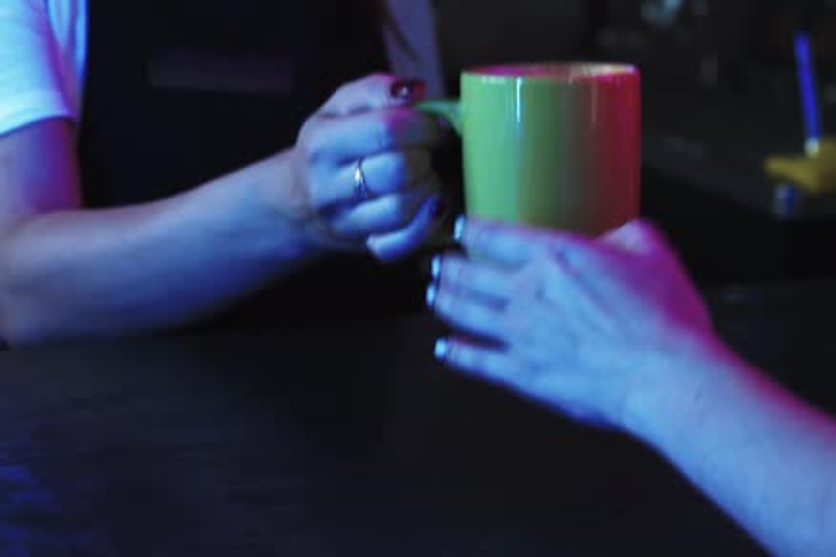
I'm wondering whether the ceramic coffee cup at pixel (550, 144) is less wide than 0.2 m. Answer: Yes
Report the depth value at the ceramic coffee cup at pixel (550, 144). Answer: 0.825 m
